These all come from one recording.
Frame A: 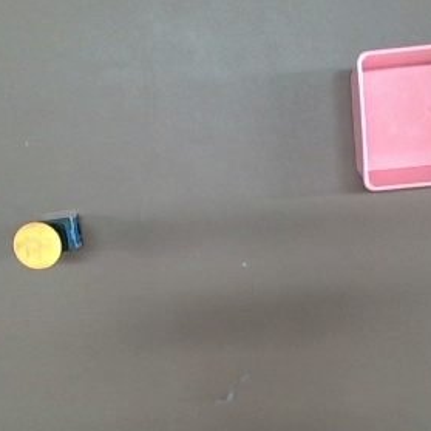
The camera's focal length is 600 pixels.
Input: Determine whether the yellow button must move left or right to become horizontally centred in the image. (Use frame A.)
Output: right
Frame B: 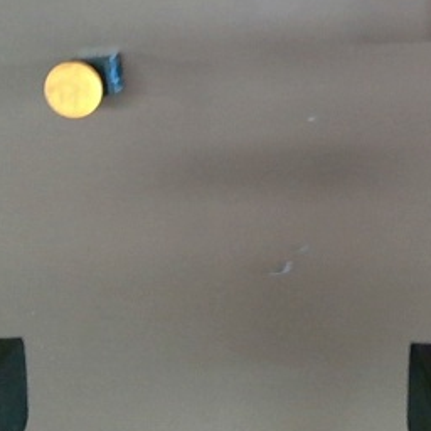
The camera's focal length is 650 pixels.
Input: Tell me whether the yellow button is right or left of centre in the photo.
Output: left
